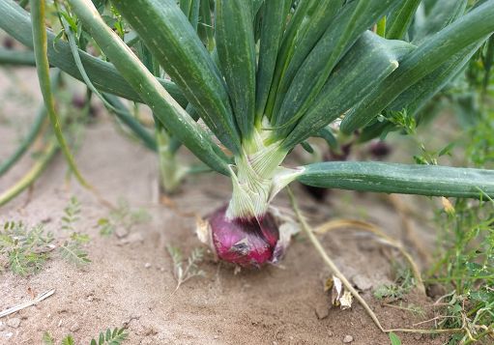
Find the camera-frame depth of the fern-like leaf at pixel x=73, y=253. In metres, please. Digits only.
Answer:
0.707
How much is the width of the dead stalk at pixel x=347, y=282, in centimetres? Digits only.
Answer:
0.6
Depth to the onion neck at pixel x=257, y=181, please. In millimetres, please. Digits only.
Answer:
707
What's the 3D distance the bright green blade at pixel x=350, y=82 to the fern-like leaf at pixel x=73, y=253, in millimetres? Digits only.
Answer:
288
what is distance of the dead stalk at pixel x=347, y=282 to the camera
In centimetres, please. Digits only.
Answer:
73.3
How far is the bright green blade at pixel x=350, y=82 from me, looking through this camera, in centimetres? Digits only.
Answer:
64.6
